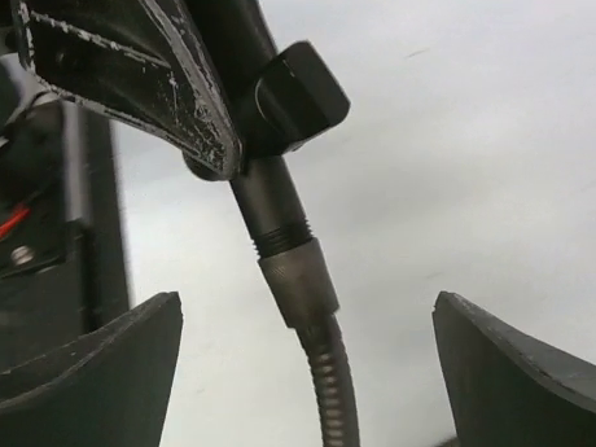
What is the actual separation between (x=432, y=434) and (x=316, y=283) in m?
0.208

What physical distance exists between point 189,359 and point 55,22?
27.5cm

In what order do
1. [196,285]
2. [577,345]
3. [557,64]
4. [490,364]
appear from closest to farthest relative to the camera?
[490,364]
[577,345]
[196,285]
[557,64]

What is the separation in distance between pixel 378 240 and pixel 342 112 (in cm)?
26.2

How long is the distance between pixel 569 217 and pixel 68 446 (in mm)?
396

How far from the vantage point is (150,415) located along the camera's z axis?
4.73 inches

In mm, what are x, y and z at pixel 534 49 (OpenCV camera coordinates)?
(225, -165, 480)

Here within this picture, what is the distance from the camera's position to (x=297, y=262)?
17.2 centimetres

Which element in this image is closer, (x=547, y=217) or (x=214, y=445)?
(x=214, y=445)

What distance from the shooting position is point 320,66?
0.153 m

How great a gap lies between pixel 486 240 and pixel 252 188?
0.895ft

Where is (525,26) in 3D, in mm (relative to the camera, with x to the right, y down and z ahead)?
(224, -193, 497)

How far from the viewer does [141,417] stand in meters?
0.114

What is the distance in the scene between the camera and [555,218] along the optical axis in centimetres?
38.8

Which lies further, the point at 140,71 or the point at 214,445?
the point at 214,445

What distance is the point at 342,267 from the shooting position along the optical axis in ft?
1.315

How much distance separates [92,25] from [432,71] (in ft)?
1.271

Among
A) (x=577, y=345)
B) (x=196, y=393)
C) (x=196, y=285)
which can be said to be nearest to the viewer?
(x=577, y=345)

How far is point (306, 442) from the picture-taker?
33.6 centimetres

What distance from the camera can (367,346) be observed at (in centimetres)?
36.4

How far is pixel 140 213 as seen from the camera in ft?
1.533

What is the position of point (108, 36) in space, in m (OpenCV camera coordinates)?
(-0.061, -0.060, 0.166)

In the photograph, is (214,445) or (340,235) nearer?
(214,445)
